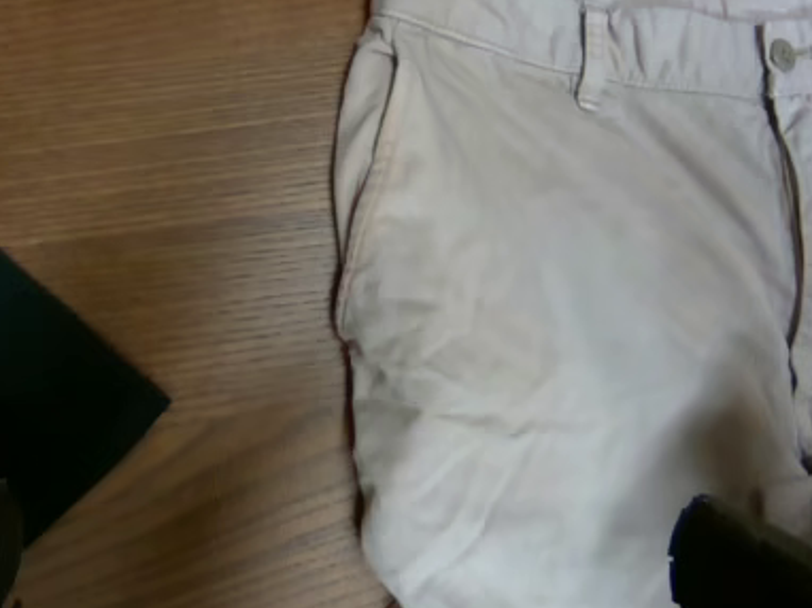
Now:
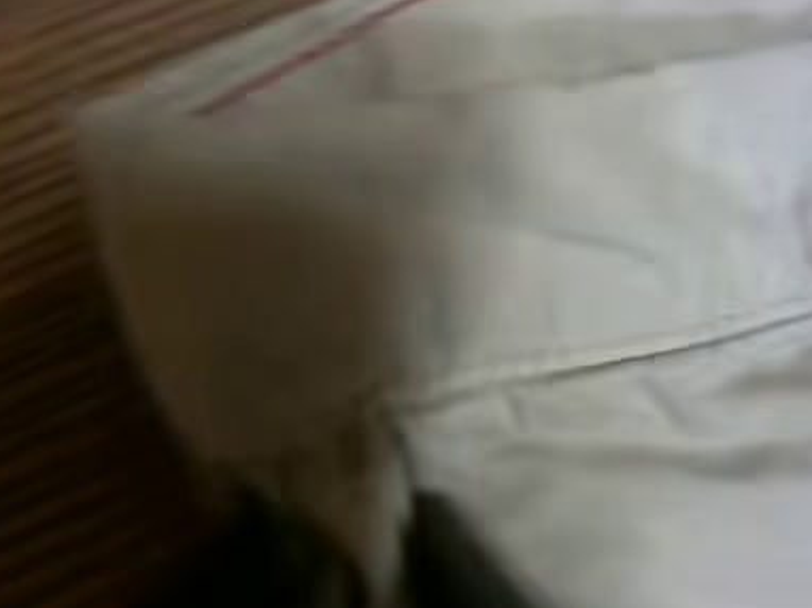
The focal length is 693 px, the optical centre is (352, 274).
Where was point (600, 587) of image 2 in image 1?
[570, 231]
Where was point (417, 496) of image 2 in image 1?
moved
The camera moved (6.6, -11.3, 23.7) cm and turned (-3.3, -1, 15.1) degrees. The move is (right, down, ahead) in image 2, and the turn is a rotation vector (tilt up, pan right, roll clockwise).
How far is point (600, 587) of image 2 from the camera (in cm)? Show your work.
Match in image 1: (570, 231)
Lens distortion: small
With the camera's turn undone = (570, 231) rotated by (3.3, 1, -15.1) degrees = (561, 133)
Disparity in y = 133 - 587 = -454 px
Pixels from centre = 133 - 274 = -141 px
Depth = (focal length * move down - pixels from centre * move ahead) / disparity = (693 * (-11.3) - (-141) * 23.7) / (-454) = (-7830.9 - (-3341.7)) / (-454) = -4489.2 / (-454) = 9.9 cm
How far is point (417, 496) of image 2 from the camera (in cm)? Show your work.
Match in image 1: it moved, so can't triangulate
Depth ~ 9.4 cm
